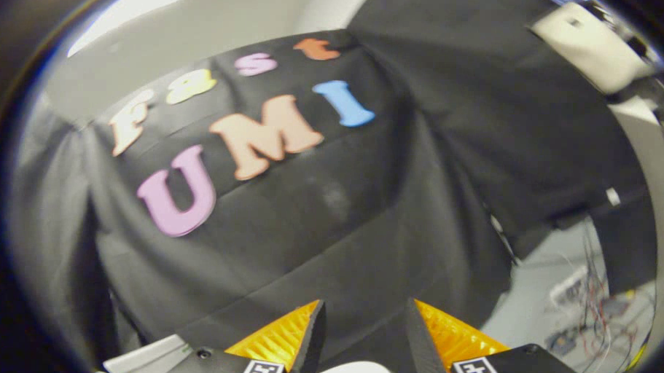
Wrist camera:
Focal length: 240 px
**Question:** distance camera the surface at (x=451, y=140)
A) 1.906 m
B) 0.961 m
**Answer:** B

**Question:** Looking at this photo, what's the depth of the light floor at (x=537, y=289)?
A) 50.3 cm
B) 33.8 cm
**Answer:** A

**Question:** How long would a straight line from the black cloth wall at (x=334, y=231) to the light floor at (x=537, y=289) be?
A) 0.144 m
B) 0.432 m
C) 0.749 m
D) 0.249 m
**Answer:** C

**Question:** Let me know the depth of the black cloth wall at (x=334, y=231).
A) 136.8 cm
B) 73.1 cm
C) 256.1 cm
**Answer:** B

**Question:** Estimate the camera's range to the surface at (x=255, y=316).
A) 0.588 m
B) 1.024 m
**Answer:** A

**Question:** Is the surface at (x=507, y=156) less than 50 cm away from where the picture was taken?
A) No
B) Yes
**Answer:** A

